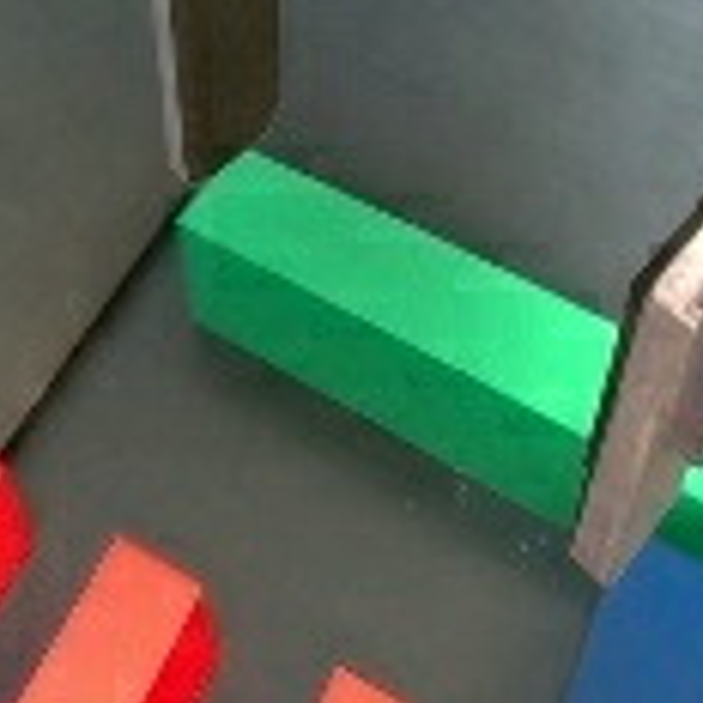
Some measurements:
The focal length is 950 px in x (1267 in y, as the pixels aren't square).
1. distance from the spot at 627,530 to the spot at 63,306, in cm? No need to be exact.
25 cm.
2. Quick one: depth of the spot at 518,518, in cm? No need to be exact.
31 cm.
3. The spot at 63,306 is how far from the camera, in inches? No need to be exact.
14 in.
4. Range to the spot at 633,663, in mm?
241 mm.
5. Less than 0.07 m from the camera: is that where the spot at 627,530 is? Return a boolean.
False
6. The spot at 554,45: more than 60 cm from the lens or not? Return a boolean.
False
